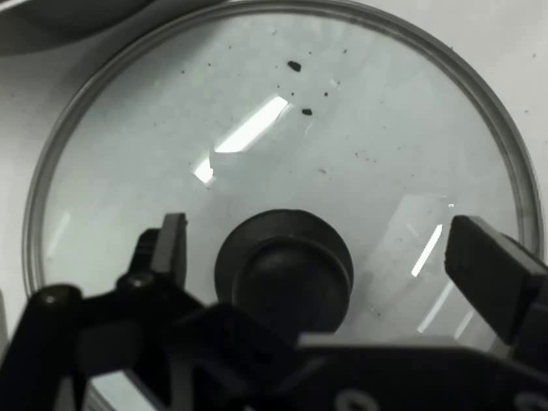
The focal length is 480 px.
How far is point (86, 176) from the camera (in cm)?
24.5
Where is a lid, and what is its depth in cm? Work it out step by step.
Position in the image: (286, 103)
Opposite edges: (56, 124), (538, 201)
Apparent size = √((538 − 56)² + (201 − 124)²) = 488 px
True size ≈ 24.3 cm
Distance from the camera = focal length × true size ÷ apparent size = 480 × 24.3 ÷ 488 = 23.9 cm
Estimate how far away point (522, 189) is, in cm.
23.8
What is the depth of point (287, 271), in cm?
20.2
